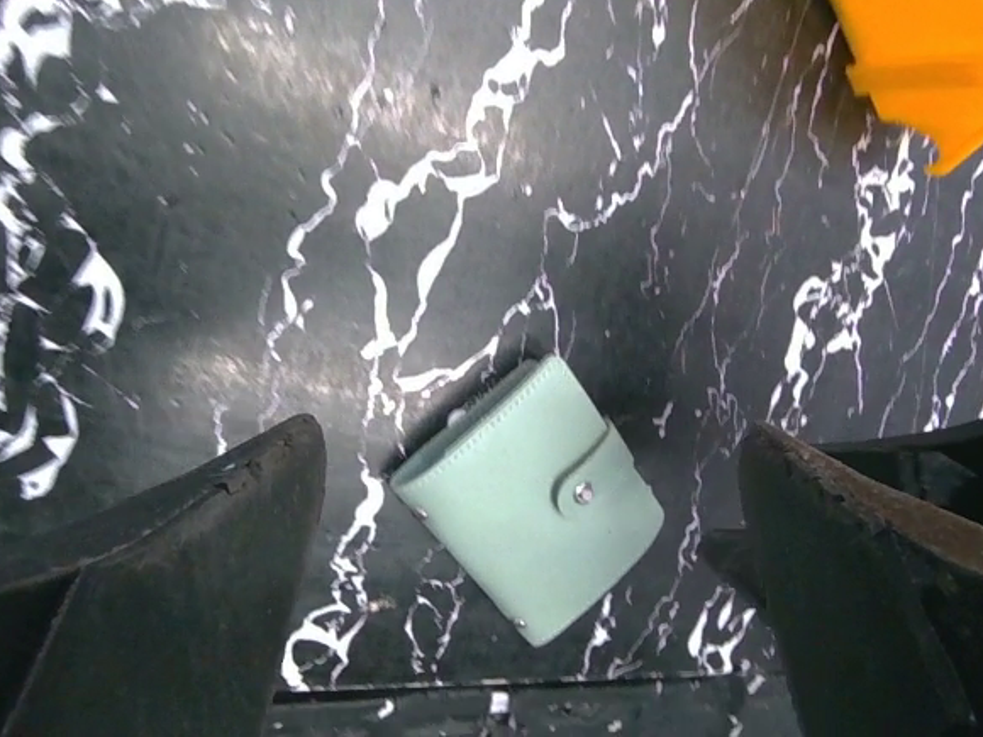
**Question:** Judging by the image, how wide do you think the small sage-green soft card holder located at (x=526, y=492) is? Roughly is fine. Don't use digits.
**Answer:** eight centimetres

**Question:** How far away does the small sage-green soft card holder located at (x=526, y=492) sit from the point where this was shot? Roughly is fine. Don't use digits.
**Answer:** twenty-eight centimetres

